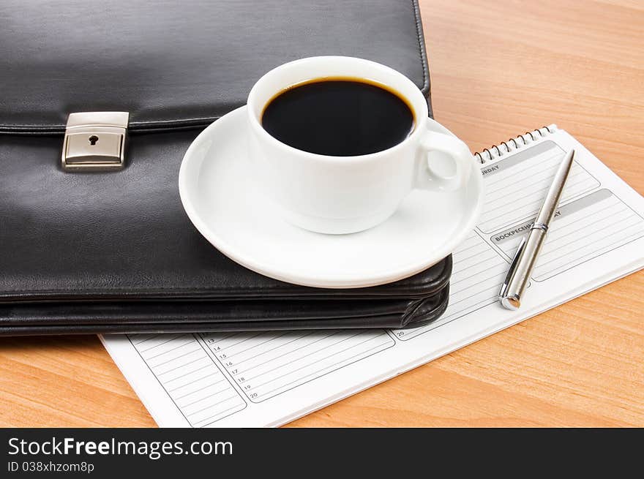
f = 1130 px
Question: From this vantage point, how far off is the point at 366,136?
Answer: approximately 56.3 centimetres

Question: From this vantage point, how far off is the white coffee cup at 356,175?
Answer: approximately 54.3 centimetres

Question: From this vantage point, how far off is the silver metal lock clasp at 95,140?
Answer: approximately 61.4 centimetres

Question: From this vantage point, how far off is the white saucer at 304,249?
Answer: approximately 56.6 centimetres

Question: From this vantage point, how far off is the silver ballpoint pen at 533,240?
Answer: approximately 62.1 centimetres

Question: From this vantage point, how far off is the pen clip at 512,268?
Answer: approximately 60.9 centimetres

